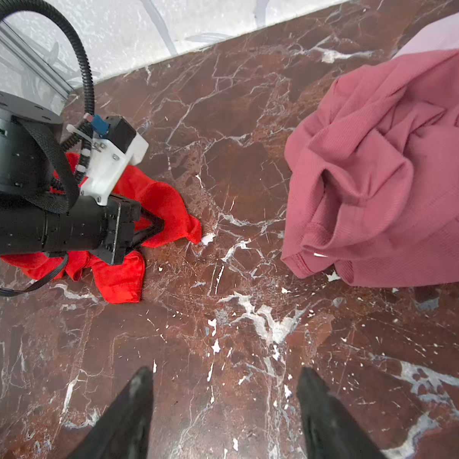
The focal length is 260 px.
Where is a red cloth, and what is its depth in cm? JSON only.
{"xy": [398, 212], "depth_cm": 17.7}
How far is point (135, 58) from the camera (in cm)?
61.9
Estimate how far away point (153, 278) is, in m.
0.356
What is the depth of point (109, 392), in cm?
32.1
